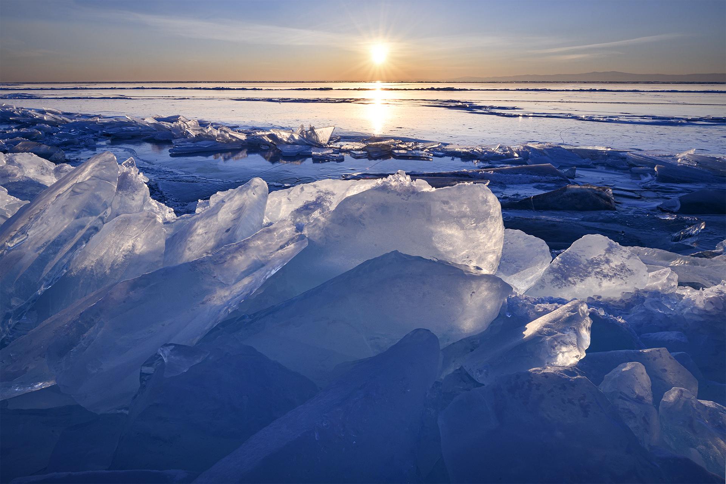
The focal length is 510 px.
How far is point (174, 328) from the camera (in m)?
1.279
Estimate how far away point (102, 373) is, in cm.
123.9
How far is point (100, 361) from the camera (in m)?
1.241
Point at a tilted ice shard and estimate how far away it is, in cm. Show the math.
Position in the image: (372, 313)
Edges: (235, 337), (505, 284)
Apparent size = √((505 - 235)² + (337 - 284)²) = 275 px
Physical size ≈ 70.0 cm
Depth = focal length × physical size / apparent size = 510 × 70.0 / 275 = 129.8 cm
